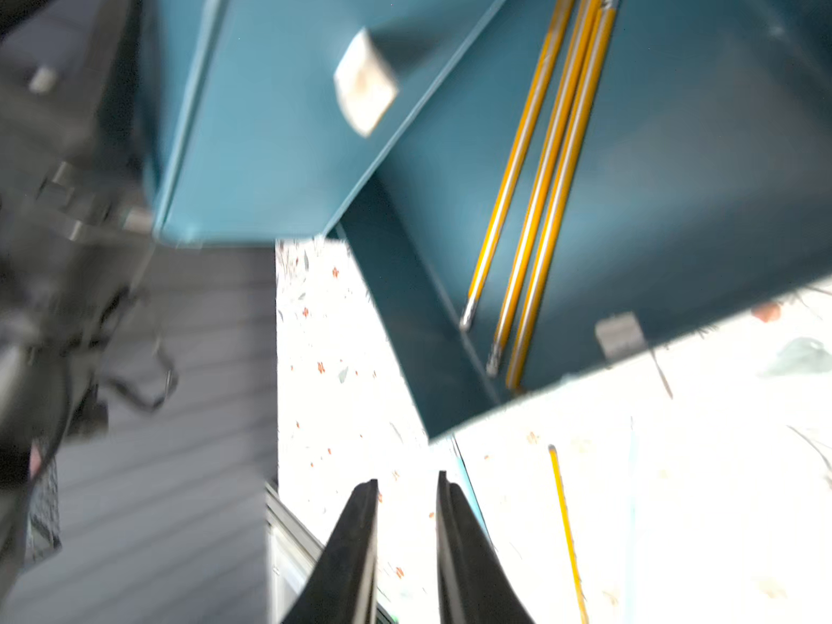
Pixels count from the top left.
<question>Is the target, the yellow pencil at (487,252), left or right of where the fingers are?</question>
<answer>Easy: right.</answer>
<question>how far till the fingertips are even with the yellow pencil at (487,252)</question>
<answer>About 0.134 metres along the axis.</answer>
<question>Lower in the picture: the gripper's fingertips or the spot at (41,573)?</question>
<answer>The spot at (41,573) is lower in the picture.</answer>
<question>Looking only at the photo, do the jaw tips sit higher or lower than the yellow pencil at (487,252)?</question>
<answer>In the photo, the jaw tips appear lower than the yellow pencil at (487,252).</answer>
